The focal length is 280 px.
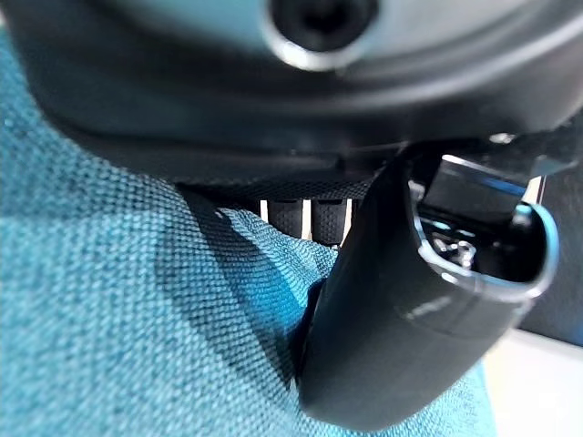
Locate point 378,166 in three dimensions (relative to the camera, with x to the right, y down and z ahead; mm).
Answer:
(19, -16, 69)

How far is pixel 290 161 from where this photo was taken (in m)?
0.07

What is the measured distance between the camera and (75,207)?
6.1 cm

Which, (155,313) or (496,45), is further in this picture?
(155,313)

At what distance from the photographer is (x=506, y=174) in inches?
2.37

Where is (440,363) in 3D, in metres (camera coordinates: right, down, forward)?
(0.034, 0.034, 0.070)

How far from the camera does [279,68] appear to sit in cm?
4.9

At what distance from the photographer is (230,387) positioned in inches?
2.82

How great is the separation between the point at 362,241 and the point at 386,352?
2.9cm

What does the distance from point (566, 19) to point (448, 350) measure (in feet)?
0.21

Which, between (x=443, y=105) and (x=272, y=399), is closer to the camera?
(x=443, y=105)

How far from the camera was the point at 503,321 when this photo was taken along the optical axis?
0.197ft

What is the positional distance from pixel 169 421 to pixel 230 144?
0.06 metres

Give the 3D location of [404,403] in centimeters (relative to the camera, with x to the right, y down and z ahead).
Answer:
(2.8, 5.0, 7.9)

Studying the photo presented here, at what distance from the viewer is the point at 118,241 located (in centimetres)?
6.5

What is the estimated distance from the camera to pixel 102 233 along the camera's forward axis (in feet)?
0.21

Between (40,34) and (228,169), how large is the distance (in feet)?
0.13

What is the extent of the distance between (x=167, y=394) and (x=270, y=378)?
27 mm

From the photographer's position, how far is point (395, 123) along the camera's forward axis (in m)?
0.06

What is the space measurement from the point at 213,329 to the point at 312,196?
1.90 inches

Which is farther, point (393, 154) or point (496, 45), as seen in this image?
point (393, 154)
